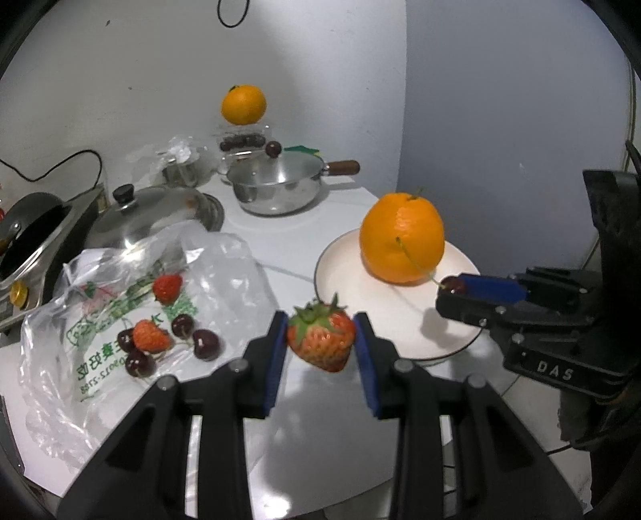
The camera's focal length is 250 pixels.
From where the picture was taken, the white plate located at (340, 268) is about 11 inches away.
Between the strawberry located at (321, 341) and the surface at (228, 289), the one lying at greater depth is the surface at (228, 289).
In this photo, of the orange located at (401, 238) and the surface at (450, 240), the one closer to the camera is the orange located at (401, 238).
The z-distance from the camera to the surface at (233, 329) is 8 inches.
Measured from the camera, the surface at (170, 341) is 8 inches away.
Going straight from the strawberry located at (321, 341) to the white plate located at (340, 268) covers 7 inches.
